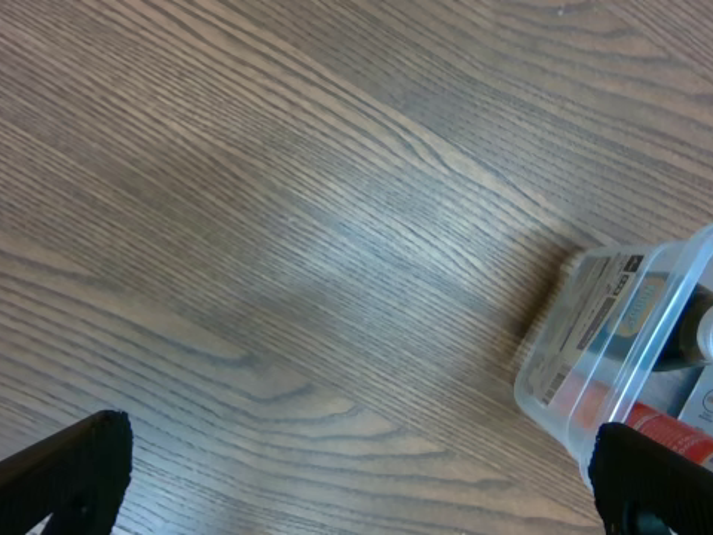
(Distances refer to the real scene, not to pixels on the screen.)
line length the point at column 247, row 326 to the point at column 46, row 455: 19.9 cm.
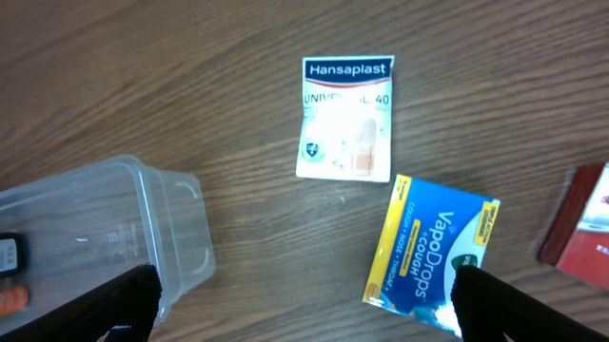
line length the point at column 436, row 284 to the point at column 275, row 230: 15.1 cm.
